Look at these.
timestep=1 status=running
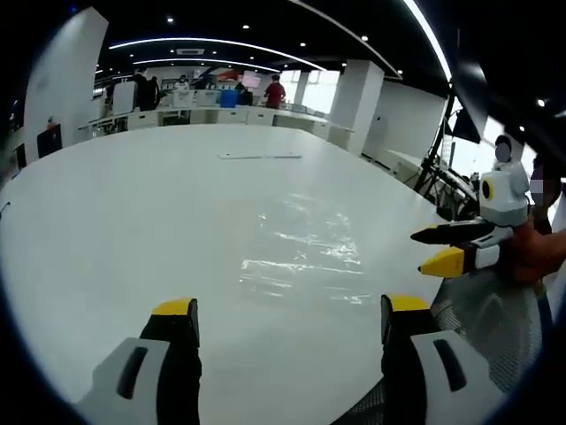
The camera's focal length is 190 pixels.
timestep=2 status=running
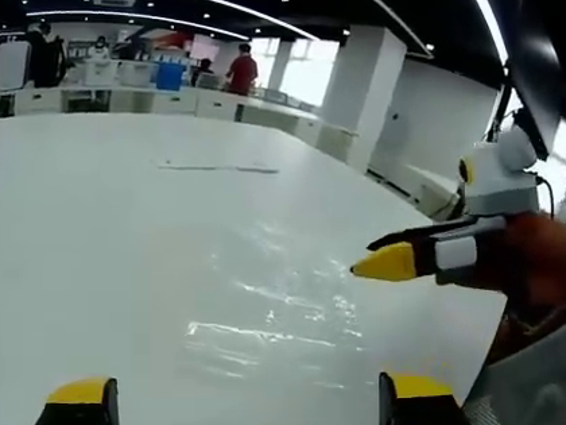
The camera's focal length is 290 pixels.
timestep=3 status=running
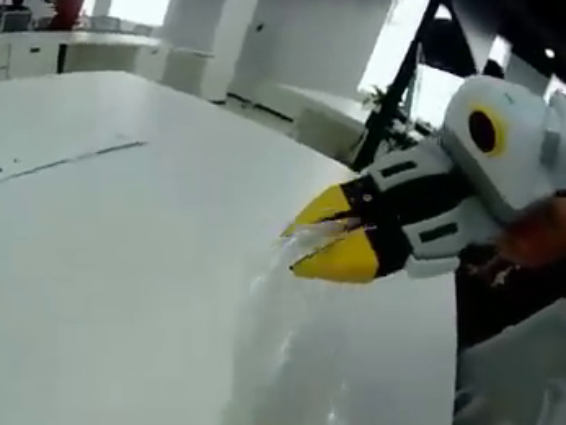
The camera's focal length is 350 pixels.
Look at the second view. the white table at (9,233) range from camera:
0.7 ft
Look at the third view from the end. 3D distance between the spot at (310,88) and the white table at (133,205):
19.8 ft
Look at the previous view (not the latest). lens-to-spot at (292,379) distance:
0.7 ft
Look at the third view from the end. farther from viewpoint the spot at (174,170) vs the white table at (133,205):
the spot at (174,170)
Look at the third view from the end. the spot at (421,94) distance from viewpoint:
10.0 ft
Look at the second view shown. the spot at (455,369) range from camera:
0.9 ft
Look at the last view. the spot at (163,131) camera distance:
2.2 ft
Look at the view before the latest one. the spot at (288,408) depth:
0.6 ft
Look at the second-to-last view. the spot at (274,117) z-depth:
9.6 ft
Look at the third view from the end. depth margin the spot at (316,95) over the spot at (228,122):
8.5 ft
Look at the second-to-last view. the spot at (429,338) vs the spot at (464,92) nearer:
the spot at (429,338)
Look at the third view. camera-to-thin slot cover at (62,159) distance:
1.4 ft
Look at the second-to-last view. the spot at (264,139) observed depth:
3.5 ft
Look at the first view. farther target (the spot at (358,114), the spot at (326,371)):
the spot at (358,114)
